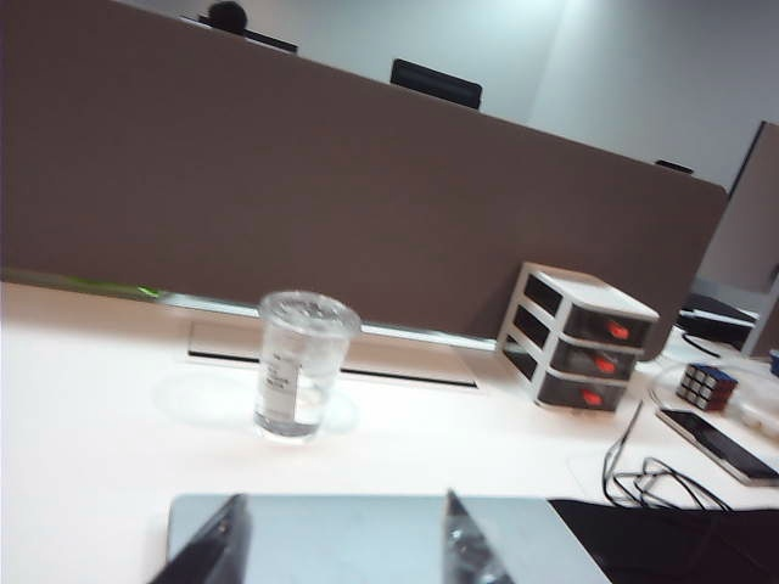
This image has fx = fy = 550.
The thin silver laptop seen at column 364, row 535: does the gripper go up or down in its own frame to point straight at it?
Down.
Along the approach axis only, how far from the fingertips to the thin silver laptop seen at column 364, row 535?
Roughly 0.201 metres.
